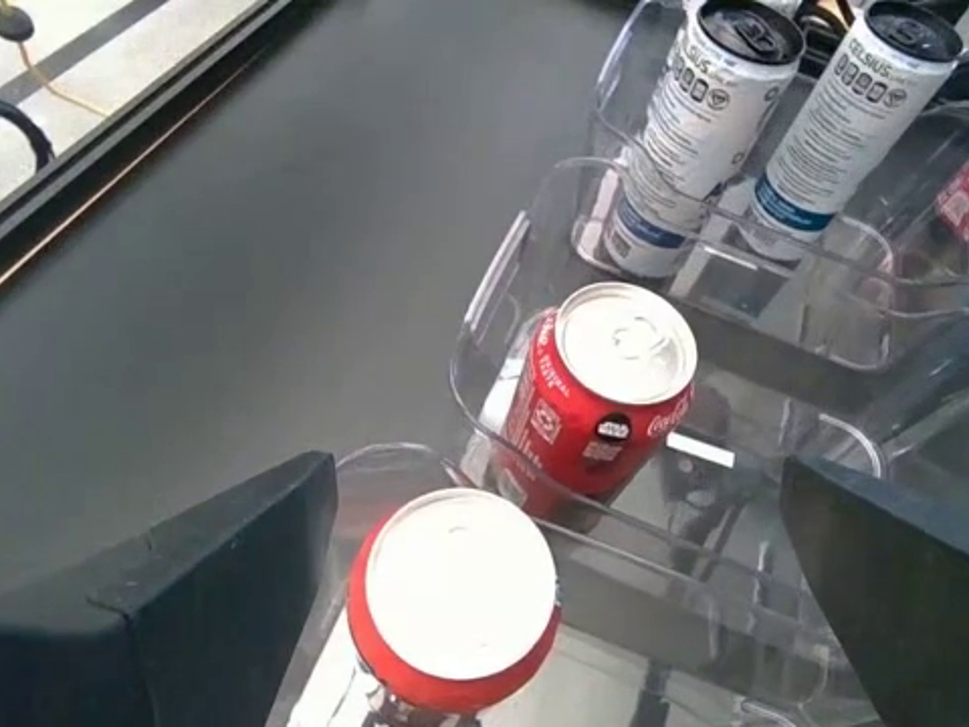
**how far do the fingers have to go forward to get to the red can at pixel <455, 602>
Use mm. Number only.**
54

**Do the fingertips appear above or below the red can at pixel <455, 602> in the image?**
above

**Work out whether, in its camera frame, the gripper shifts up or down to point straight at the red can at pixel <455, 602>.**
down

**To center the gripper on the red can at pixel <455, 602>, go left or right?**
left

